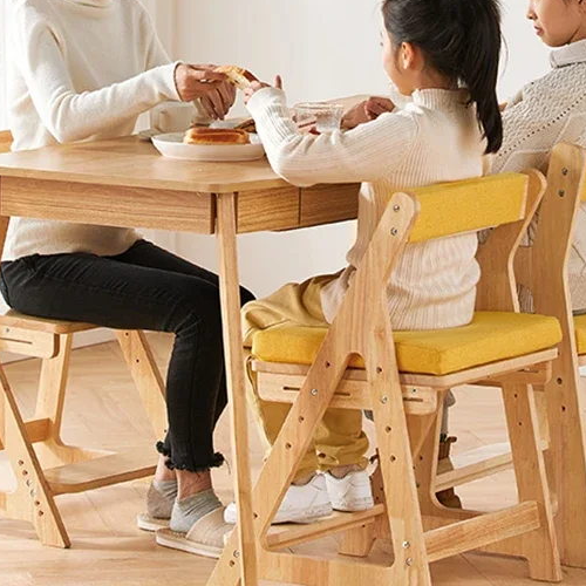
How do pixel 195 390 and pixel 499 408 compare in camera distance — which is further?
pixel 499 408

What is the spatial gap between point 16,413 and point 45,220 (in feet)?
1.16

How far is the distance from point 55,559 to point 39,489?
0.58 ft

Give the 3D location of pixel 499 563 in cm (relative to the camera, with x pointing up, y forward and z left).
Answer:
(-47, 499, -36)

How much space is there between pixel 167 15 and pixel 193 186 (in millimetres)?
4031

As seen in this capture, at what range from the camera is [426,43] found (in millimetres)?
4476

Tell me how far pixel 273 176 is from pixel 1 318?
1.00 metres

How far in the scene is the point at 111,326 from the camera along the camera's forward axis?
521 cm

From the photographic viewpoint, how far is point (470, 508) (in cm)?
553

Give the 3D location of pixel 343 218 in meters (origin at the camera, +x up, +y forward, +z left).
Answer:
(0.13, 4.81, -0.09)

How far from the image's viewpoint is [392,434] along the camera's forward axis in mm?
4347

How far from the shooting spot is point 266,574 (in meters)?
4.67

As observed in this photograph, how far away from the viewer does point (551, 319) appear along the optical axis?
4.70m

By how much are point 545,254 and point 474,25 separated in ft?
1.81

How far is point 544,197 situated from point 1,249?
3.01ft

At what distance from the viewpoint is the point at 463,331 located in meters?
4.50

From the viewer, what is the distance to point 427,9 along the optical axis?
175 inches

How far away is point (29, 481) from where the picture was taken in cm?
520

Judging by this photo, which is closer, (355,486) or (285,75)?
(355,486)

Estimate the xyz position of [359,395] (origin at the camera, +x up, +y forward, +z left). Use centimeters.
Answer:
(-16, 441, -10)
